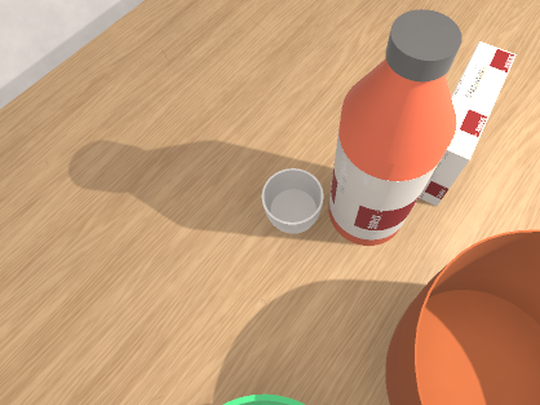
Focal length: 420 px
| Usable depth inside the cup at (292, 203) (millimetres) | 28 |
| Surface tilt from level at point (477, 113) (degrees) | 0 |
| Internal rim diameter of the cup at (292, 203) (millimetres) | 44 |
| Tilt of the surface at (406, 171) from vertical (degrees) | 0 |
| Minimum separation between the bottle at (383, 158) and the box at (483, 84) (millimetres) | 6 |
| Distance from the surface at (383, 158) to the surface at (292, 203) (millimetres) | 141 |
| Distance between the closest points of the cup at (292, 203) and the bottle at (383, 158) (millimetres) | 6 |
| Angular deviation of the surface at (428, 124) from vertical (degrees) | 26 |
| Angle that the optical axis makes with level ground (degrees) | 66 |
